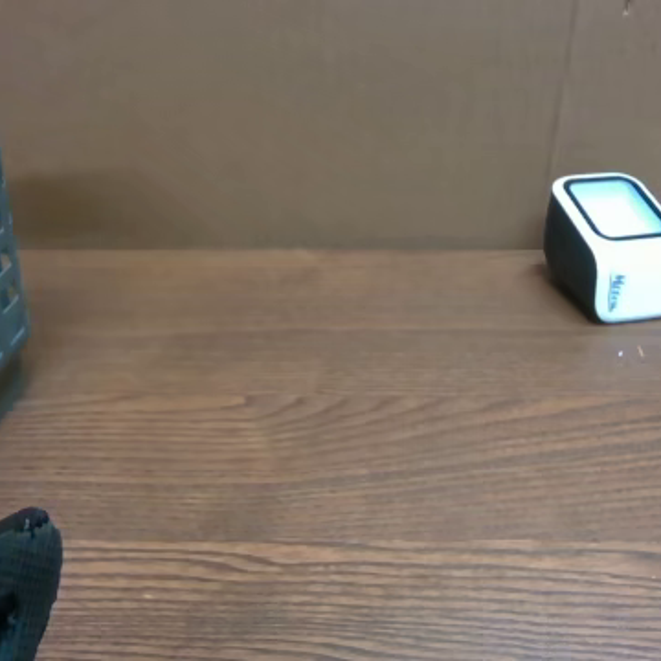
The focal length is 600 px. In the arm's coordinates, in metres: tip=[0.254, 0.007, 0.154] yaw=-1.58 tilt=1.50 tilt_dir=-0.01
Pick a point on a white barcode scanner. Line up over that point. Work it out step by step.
White barcode scanner: at (619, 254)
Where the gripper would land: below the picture
Error right in the picture ≈ 0.195 m
Error up in the picture ≈ 0.363 m
Picture right, in the arm's axes = (cos(yaw), sin(yaw)) = (cos(-1.58), sin(-1.58)) = (-0.009, -1.000)
Picture up, in the arm's axes = (-sin(yaw), cos(yaw)) = (1.000, -0.009)
Move = error right × picture right + error up × picture up = 0.195 × (-0.009, -1.000) + 0.363 × (1.000, -0.009) = (0.361, -0.198) m
New position = tip + move = (0.254, 0.007) + (0.361, -0.198) = (0.615, -0.191) m
Distance to move = √(0.361² + (-0.198)²) = 0.412 m
Lined up already (within 0.02 m)? 0.412 ≥ 0.02, so no
